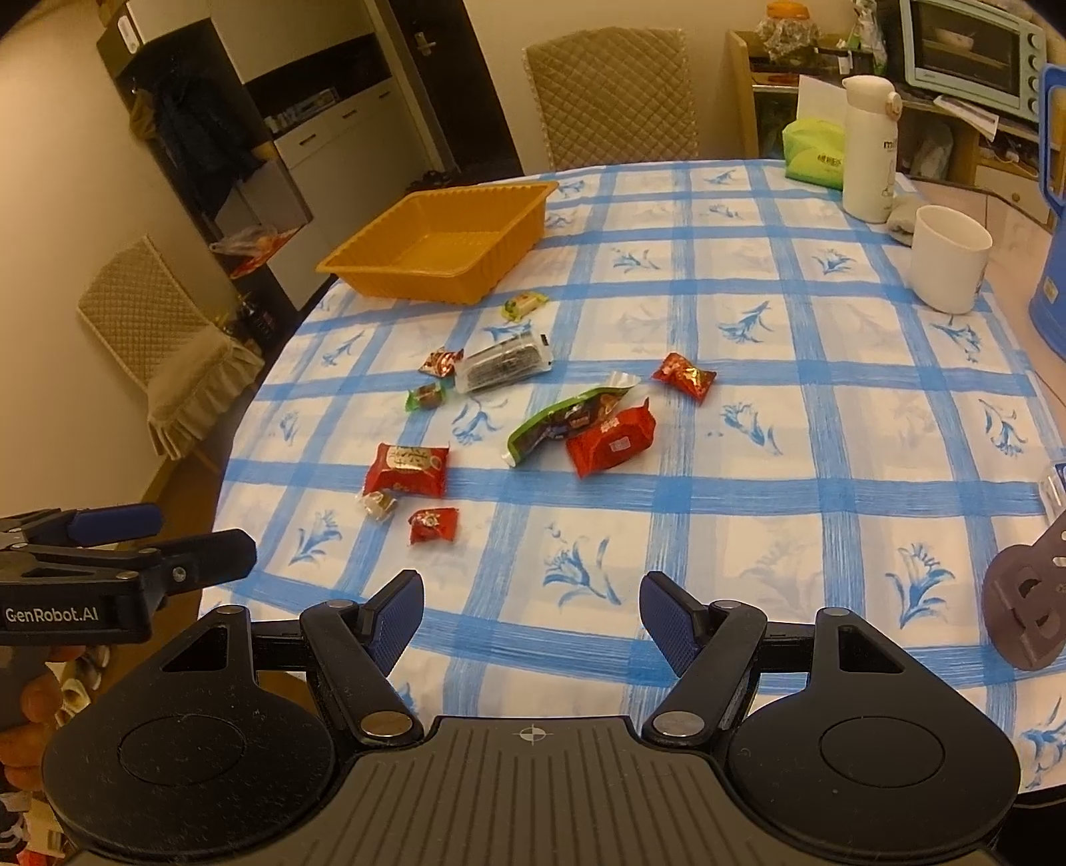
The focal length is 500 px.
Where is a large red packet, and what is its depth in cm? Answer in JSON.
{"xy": [408, 468], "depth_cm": 36.4}
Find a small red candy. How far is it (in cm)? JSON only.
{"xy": [434, 523], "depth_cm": 34.4}
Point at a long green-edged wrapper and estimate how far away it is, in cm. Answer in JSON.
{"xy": [570, 417], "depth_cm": 35.8}
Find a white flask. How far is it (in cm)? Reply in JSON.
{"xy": [870, 147], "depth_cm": 38.0}
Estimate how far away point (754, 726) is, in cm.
5.4
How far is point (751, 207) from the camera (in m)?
0.524
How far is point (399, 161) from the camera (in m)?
2.656
